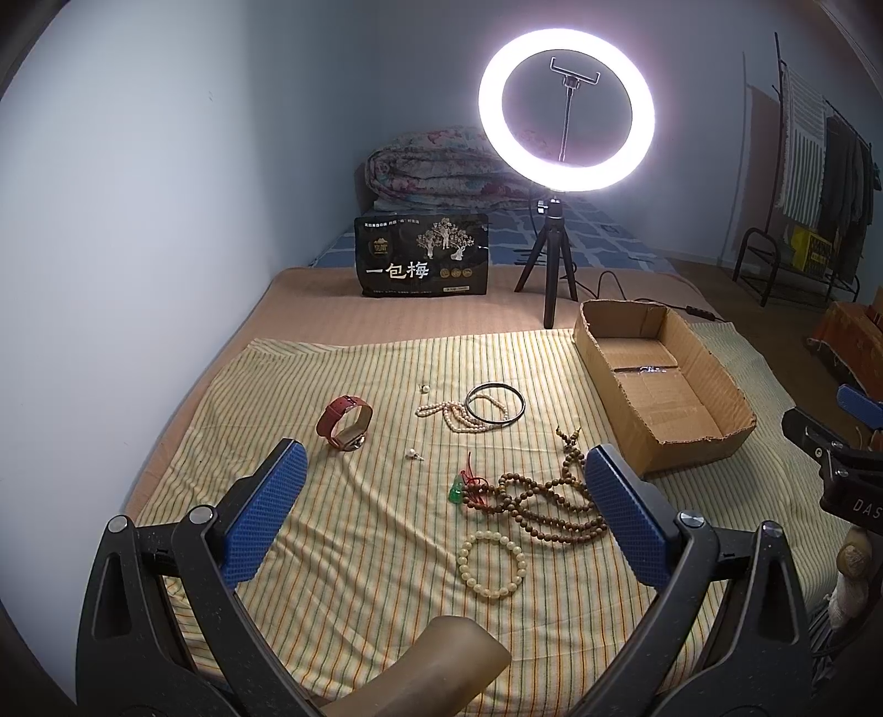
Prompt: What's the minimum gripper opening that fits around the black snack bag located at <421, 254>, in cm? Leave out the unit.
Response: 14.7

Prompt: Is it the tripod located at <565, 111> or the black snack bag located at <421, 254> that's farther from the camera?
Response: black snack bag

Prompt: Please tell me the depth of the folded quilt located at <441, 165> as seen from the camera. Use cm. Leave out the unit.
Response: 112.0

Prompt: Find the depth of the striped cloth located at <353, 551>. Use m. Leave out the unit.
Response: 0.252

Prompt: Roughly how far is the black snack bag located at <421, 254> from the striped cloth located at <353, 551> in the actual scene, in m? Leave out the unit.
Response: 0.475

